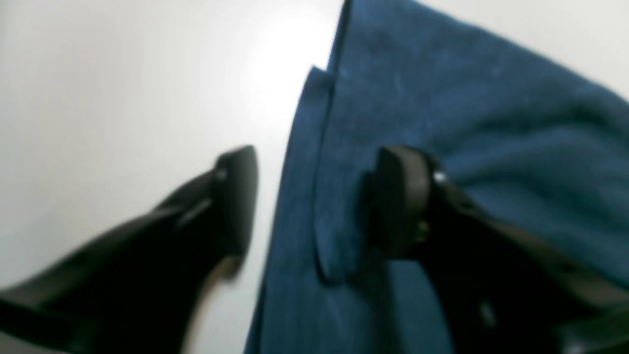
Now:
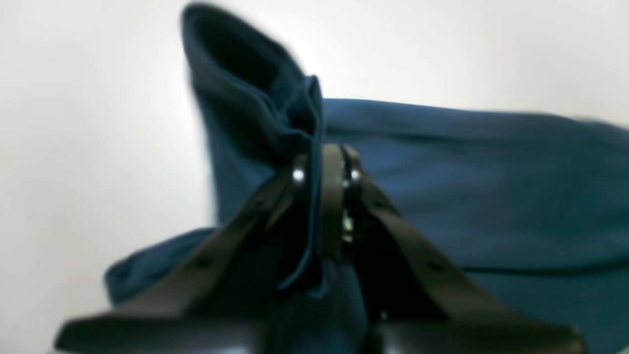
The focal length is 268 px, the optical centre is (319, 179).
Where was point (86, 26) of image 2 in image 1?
out of view
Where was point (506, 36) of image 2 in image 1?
out of view
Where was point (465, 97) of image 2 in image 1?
out of view
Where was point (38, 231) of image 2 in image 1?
[214, 130]
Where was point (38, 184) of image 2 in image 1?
[219, 71]
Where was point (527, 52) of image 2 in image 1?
out of view
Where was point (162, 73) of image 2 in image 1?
out of view
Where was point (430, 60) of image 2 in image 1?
out of view
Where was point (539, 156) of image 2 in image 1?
out of view
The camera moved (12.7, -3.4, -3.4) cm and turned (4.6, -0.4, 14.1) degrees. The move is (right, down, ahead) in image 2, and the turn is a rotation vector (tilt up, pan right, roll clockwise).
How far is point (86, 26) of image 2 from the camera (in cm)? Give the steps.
In image 1: out of view, so can't triangulate
Estimated depth ≈ 20.2 cm
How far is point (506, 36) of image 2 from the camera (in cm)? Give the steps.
In image 1: out of view, so can't triangulate
Estimated depth ≈ 21.8 cm
